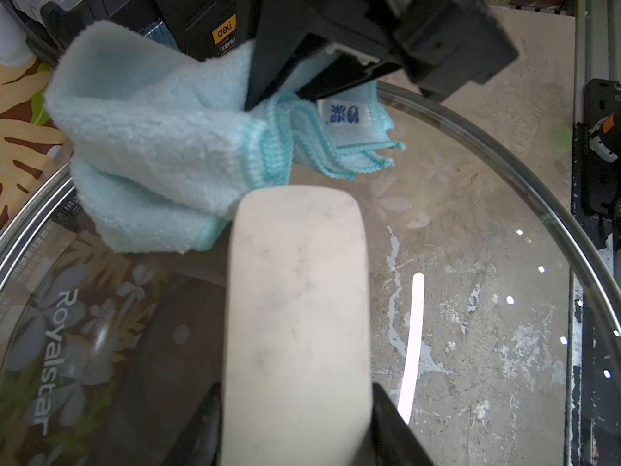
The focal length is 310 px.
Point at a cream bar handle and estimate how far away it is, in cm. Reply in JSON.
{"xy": [297, 313], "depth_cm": 8.0}
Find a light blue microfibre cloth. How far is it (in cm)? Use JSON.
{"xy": [157, 145], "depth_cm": 10.2}
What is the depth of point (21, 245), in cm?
16.7
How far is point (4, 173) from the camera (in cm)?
46.3
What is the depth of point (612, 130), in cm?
36.7
